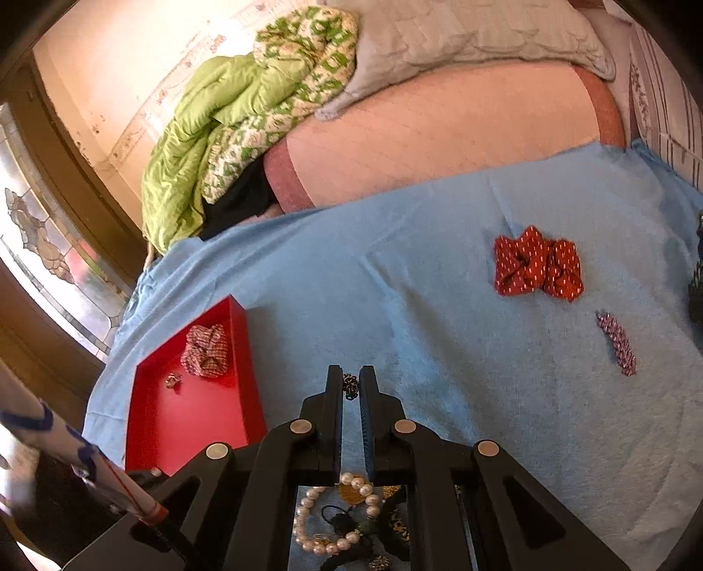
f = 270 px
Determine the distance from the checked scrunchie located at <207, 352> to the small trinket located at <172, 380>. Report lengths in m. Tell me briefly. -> About 0.103 meters.
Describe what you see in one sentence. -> My gripper is over a blue cloth with hair accessories and jewellery on it, next to a red tray, with cushions and a green blanket behind.
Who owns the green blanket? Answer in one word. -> Unknown
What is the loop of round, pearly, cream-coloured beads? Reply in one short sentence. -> It looks like a pearl bracelet.
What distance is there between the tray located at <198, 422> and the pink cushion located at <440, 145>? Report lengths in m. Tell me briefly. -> Straight line: 0.564 meters.
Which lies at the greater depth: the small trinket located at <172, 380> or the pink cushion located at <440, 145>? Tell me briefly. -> The pink cushion is farther.
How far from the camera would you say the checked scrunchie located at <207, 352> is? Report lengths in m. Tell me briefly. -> 0.314 meters or so.
